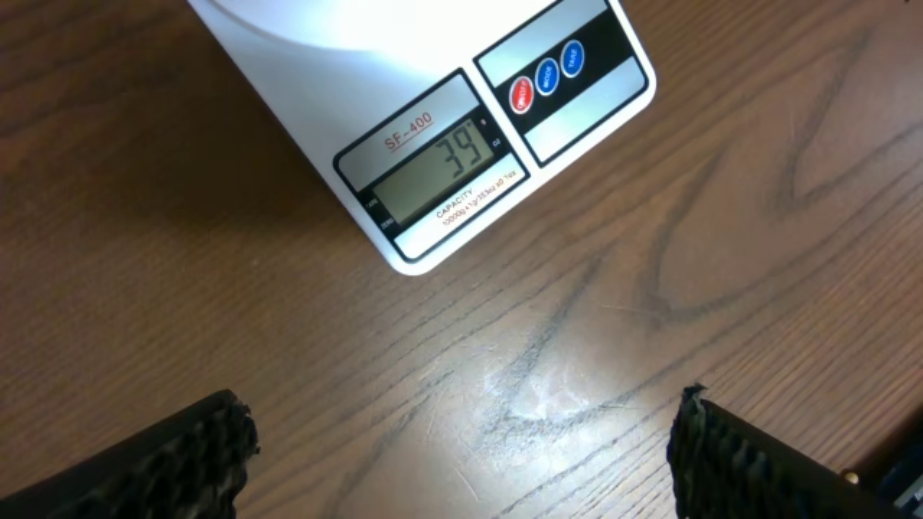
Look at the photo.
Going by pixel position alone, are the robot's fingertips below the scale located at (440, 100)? Yes
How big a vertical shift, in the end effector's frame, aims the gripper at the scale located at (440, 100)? Up 0.046 m
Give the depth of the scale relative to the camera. Roughly 0.196 m
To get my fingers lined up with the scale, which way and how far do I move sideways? Left 0.010 m
